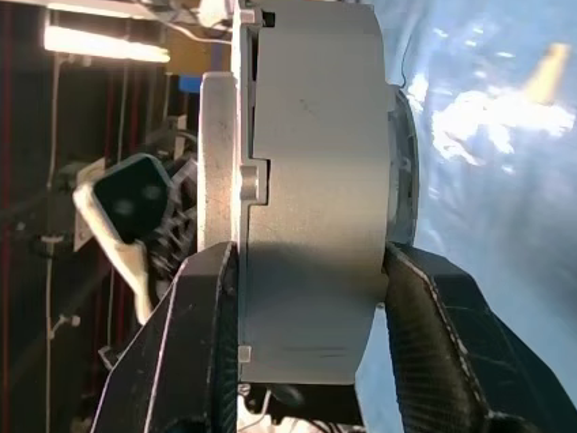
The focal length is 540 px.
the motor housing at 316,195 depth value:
0.092 meters
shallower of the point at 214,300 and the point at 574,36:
the point at 214,300
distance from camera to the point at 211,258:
0.088 meters
